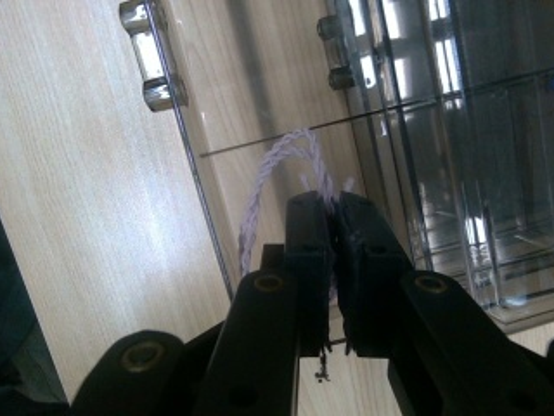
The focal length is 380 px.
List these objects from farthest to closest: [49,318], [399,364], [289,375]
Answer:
[49,318], [399,364], [289,375]

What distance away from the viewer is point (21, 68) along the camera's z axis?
0.201 metres

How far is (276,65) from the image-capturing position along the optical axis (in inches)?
8.09

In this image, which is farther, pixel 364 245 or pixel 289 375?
pixel 364 245

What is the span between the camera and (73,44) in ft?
0.657

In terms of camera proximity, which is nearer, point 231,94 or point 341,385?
point 231,94

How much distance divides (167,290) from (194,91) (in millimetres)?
115

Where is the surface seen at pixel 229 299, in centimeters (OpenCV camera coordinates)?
(-2.8, 5.4, 22.5)

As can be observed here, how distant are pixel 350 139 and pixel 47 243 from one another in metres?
0.182

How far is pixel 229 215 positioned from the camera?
218 mm

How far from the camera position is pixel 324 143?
0.214 m

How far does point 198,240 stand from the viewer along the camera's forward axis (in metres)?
0.220

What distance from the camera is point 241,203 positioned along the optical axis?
0.218 m

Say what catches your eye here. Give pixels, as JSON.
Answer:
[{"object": "pale twisted cord", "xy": [253, 208]}]

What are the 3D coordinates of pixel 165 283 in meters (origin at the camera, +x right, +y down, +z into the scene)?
(-0.065, 0.044, 0.224)

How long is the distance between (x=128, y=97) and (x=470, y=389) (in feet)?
0.678

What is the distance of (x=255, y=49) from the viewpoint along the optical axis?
204 millimetres
